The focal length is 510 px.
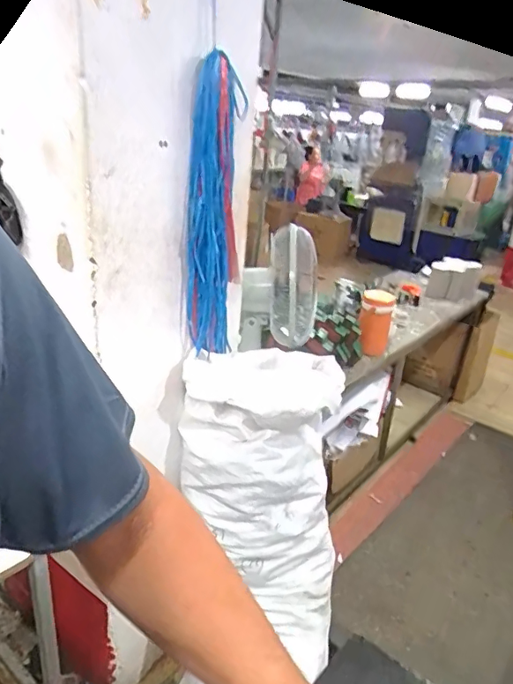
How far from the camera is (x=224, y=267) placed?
1.154 metres

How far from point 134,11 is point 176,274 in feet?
1.606

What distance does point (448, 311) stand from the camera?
2556mm

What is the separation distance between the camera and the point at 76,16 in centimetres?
80.5

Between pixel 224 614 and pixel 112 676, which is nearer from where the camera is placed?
pixel 224 614

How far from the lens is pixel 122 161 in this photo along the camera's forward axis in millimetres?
921

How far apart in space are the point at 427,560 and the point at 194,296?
127.0 centimetres

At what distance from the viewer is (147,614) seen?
37.6 centimetres

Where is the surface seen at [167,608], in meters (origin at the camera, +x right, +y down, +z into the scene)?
(-0.066, 0.197, 0.374)

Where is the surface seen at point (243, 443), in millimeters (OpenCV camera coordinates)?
(-30, 236, 1174)

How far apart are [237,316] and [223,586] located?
1010mm

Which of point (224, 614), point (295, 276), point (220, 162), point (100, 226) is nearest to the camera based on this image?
point (224, 614)

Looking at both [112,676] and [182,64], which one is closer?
[182,64]

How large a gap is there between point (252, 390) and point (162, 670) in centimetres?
98.8

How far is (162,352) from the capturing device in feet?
3.733

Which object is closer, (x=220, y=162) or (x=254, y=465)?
(x=220, y=162)

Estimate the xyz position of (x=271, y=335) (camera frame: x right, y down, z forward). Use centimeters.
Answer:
(4.7, -2.0, 154.1)

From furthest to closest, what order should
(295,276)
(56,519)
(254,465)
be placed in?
(295,276)
(254,465)
(56,519)

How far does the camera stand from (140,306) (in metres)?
1.070

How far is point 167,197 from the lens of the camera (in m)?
1.012

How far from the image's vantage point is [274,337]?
1538 millimetres

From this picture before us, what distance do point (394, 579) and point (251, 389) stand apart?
0.941 metres

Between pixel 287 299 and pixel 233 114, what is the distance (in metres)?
0.540
